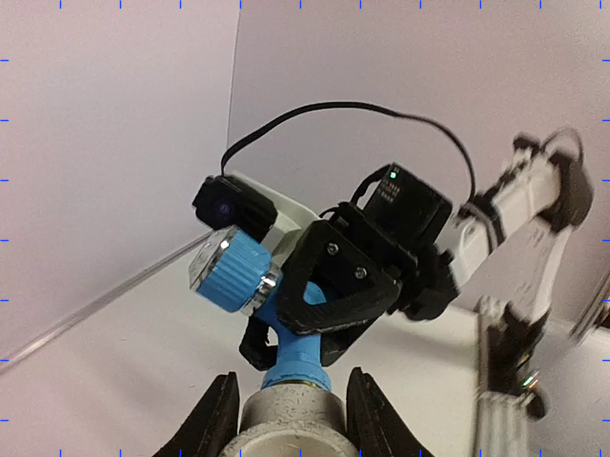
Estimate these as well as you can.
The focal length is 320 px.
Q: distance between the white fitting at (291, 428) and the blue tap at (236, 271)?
Roughly 3.4 in
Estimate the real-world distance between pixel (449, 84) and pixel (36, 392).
Roughly 36.8 in
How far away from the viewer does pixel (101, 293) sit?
Roughly 23.4 in
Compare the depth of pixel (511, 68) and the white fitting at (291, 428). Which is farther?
Pixel (511, 68)
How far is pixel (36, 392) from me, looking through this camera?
Roughly 13.7 in
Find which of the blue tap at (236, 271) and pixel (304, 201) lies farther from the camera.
Pixel (304, 201)
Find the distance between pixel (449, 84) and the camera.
Roughly 22.5 in
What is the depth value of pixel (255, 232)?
Roughly 8.5 in
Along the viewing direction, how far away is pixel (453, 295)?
Roughly 11.7 in
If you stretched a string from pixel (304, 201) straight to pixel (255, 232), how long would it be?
Roughly 23.9 in
